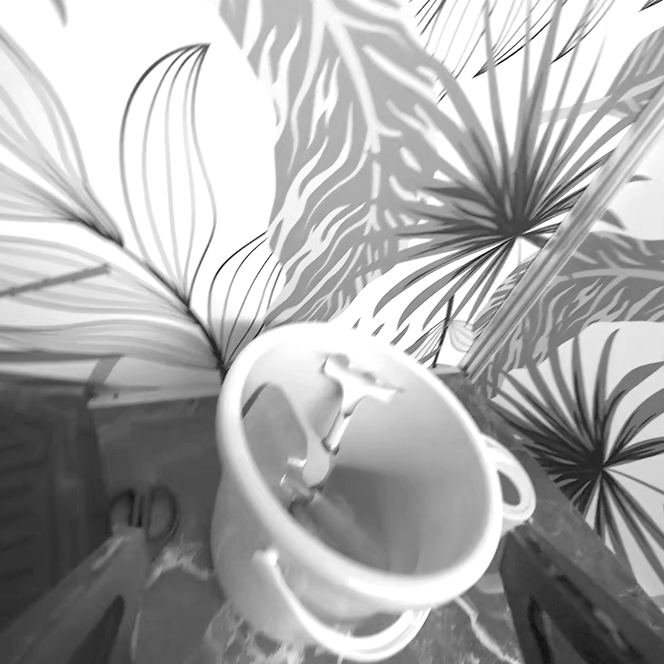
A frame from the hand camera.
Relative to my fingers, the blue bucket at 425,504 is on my right.
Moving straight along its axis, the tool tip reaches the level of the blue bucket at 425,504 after 166 millimetres.
